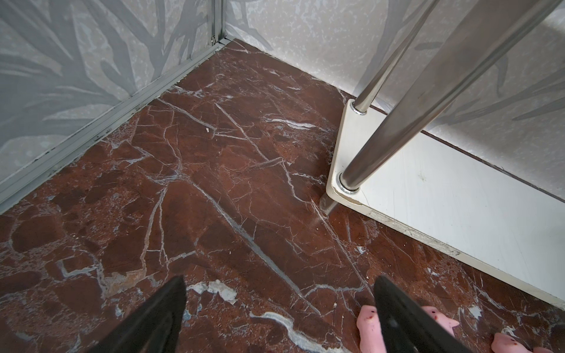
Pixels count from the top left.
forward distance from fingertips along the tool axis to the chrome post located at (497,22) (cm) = 6.8
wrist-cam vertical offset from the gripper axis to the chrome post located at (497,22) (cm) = 10.9 up
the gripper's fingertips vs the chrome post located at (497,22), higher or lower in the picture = lower
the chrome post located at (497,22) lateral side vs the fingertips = right
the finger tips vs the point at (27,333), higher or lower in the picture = higher
